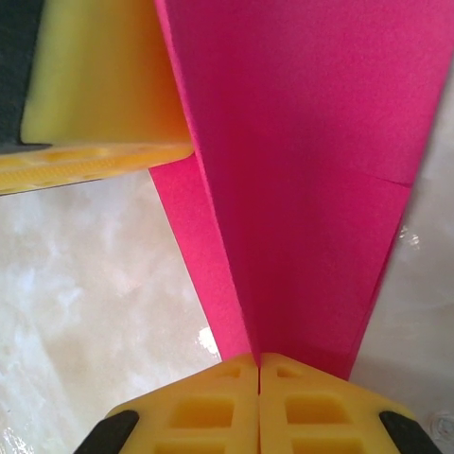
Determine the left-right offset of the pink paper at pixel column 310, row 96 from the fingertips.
right: 1.2 cm
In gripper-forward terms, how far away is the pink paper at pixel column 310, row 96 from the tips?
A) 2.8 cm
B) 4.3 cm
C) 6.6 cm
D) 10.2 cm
A)
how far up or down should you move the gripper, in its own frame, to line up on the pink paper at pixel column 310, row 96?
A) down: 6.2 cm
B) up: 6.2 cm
B)
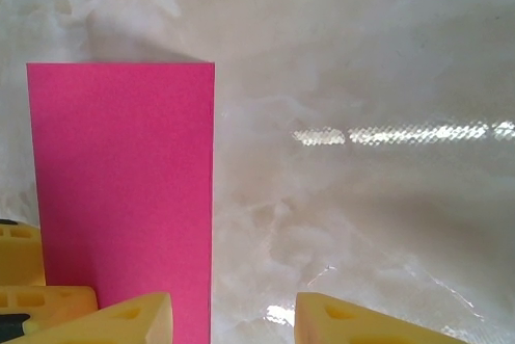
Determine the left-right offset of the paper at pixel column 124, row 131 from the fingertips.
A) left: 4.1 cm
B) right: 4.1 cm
A)
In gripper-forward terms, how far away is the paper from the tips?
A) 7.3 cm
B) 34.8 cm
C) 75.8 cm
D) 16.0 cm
A)
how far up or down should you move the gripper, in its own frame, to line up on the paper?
up: 1.5 cm
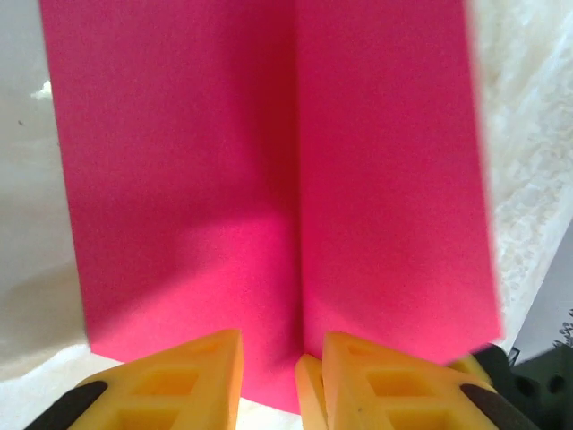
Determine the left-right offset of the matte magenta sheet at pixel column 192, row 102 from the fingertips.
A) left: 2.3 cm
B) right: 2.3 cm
A)
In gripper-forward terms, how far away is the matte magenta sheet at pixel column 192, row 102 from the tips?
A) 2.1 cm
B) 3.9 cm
A)
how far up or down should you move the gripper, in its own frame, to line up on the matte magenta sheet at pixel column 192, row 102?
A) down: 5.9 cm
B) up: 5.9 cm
B)
